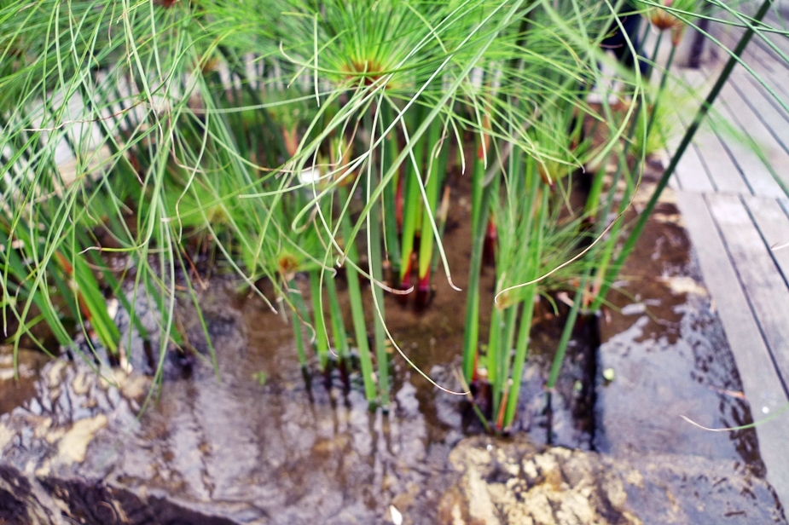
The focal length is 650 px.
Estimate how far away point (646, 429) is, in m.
1.176
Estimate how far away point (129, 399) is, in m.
1.249
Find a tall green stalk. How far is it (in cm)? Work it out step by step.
Position in the image: (357, 308)
Endpoints: (340, 187), (371, 406)
Span in the image = √((371 - 340)² + (406 - 187)²) = 221 px
Physical span ≈ 39.5 cm
Distance from the camera = focal length · physical span / span in the image = 650 · 39.5 / 221 = 116.2 cm
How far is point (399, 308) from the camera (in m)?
1.499
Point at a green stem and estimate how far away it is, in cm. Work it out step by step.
Position in the image: (379, 301)
Endpoints: (373, 205), (385, 410)
Span in the image = √((385 - 373)² + (410 - 205)²) = 205 px
Physical span ≈ 34.6 cm
Distance from the camera = focal length · physical span / span in the image = 650 · 34.6 / 205 = 109.7 cm
